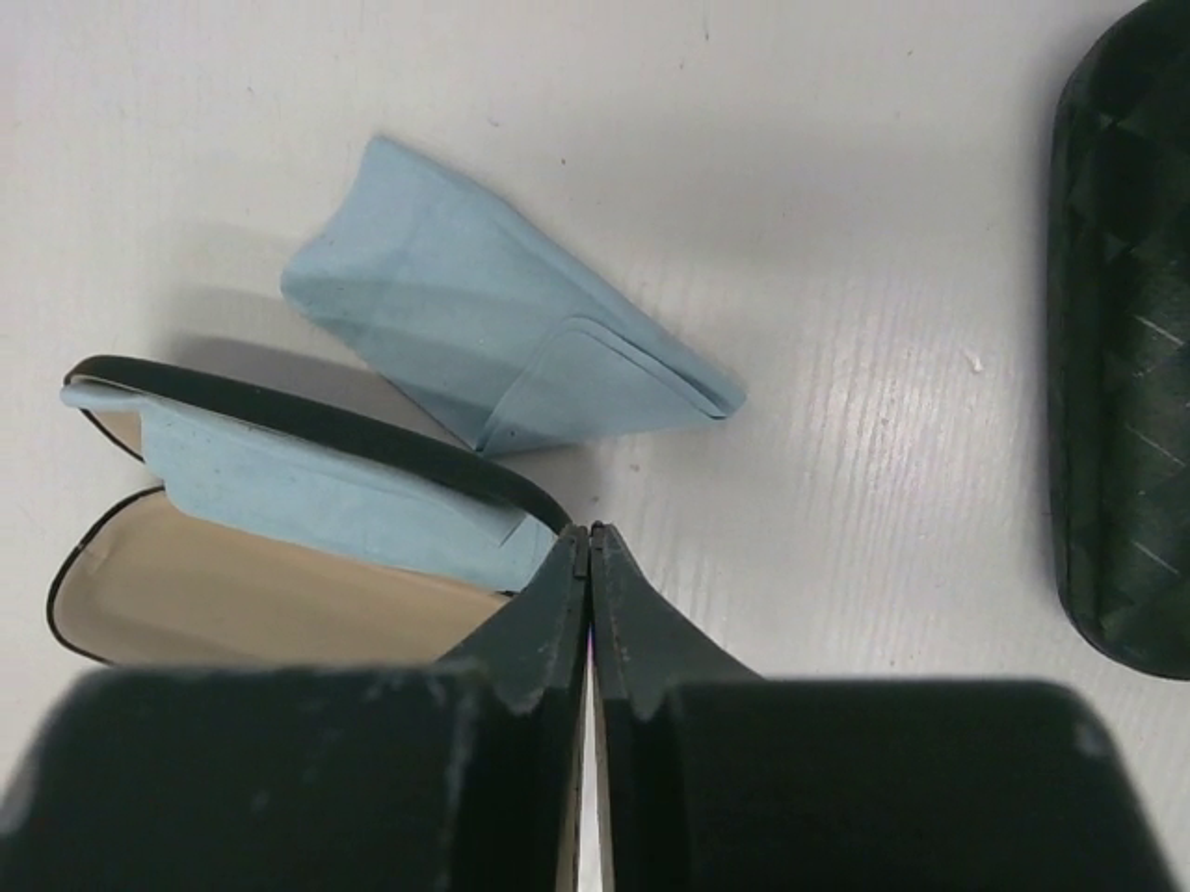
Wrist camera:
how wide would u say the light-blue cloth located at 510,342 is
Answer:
The light-blue cloth located at 510,342: about 6.7 cm.
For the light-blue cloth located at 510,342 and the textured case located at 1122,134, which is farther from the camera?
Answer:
The light-blue cloth sits farther back.
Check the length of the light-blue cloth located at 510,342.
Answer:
I make the light-blue cloth located at 510,342 about 11.3 cm.
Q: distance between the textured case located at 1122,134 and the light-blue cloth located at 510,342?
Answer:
Around 16.0 cm.
